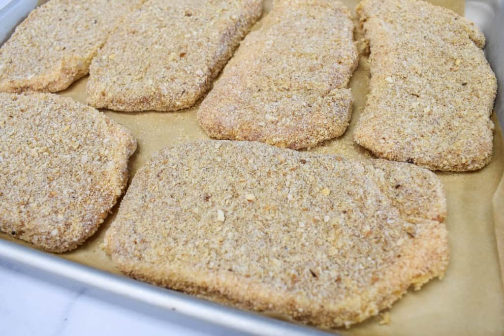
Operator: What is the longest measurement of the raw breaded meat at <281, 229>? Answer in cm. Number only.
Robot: 13.5
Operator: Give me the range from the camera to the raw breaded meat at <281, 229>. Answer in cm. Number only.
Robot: 22.9
